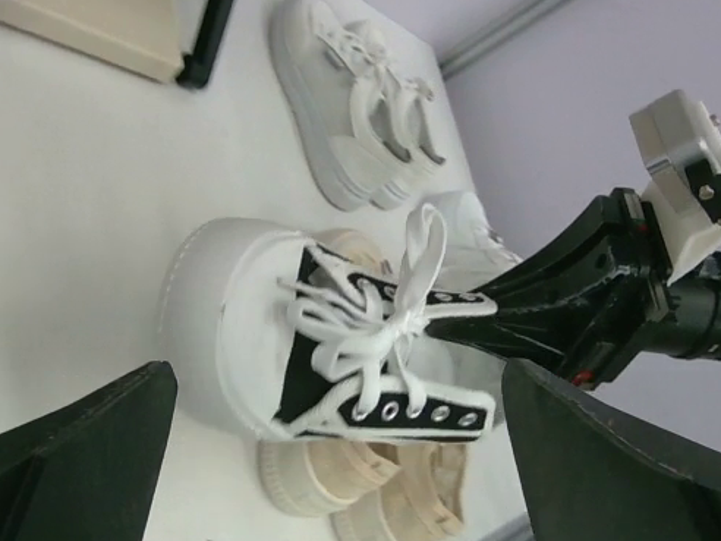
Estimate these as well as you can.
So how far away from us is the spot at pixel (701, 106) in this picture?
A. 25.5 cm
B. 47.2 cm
A.
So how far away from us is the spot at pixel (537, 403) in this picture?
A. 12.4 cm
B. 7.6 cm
A.
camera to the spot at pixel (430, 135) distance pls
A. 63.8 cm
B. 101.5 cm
A.
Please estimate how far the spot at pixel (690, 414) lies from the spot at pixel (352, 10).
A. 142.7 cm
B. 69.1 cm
B.
